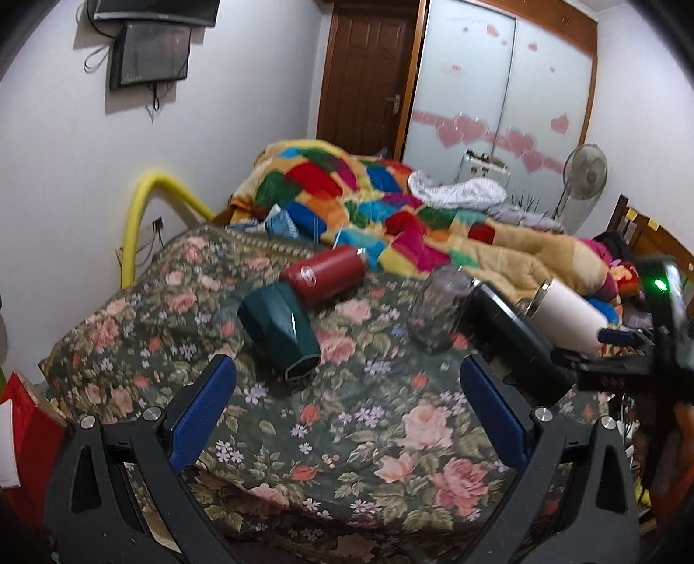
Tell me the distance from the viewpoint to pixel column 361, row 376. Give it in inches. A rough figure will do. Around 11 in.
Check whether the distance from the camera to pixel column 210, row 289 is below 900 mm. Yes
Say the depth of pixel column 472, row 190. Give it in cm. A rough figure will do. 95 cm from the camera.
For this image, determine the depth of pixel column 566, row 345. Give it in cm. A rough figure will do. It's 30 cm away.
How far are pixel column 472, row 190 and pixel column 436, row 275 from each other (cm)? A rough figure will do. Roughly 84 cm in a straight line.
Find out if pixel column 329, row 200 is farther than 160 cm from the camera No
